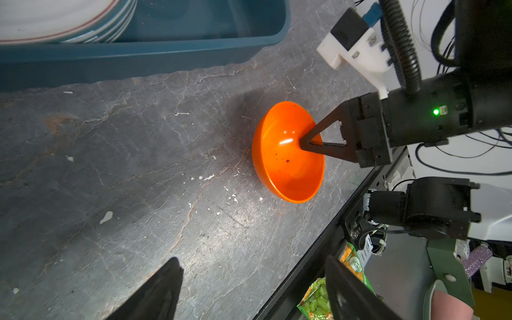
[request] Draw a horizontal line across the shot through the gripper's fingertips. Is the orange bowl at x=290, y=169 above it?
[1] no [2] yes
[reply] 2
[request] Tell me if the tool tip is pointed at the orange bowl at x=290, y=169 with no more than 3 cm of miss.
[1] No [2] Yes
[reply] 1
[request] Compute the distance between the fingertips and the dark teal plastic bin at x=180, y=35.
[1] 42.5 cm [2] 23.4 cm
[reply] 2
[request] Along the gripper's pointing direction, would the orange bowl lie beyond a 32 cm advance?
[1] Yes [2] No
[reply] 2
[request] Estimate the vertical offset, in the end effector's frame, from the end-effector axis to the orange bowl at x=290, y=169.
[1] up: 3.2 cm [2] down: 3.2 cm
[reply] 2
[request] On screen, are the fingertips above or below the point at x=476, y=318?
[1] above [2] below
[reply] 1
